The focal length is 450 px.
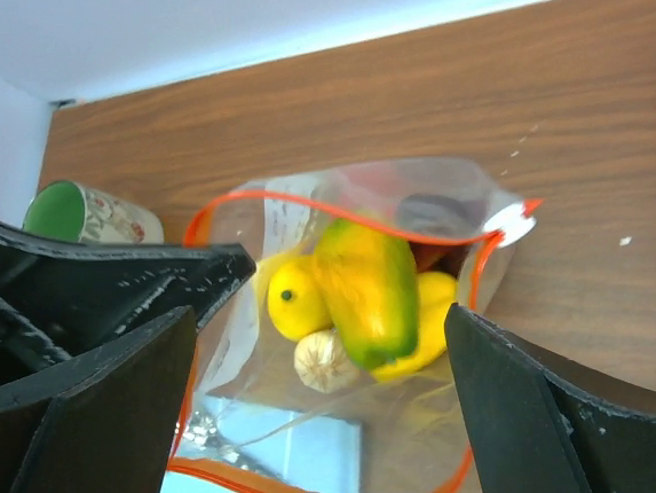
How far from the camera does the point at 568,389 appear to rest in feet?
0.260

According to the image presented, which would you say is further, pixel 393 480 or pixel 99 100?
pixel 99 100

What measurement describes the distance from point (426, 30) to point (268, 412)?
0.405m

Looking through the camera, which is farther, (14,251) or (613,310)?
(613,310)

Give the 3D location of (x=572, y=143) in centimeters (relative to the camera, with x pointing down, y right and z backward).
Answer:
(-8.4, 20.0, -37.0)

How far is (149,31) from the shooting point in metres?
0.534

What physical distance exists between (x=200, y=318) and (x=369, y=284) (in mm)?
108

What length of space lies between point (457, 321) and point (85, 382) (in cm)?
10.1

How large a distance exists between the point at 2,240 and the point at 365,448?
0.330 m

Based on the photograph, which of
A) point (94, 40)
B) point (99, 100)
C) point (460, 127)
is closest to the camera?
point (460, 127)

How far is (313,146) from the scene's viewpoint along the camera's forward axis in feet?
1.565

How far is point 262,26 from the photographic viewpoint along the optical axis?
0.511m

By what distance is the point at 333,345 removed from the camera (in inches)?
12.03

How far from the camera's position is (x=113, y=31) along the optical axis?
0.539m

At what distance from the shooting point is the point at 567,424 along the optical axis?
0.075m

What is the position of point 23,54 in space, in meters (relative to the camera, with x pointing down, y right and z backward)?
(-0.257, -0.408, -0.600)

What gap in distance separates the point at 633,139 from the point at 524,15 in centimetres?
15.1

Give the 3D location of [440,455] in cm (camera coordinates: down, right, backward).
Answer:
(17.0, 9.1, -35.9)

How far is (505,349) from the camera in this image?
0.103 m

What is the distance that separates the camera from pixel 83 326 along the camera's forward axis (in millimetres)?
161

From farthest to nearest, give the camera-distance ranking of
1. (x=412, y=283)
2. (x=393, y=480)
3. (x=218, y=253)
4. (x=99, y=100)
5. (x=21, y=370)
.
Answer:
(x=99, y=100) → (x=393, y=480) → (x=412, y=283) → (x=218, y=253) → (x=21, y=370)

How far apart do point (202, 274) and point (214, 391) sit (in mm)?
314

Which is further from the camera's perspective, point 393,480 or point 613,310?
point 393,480
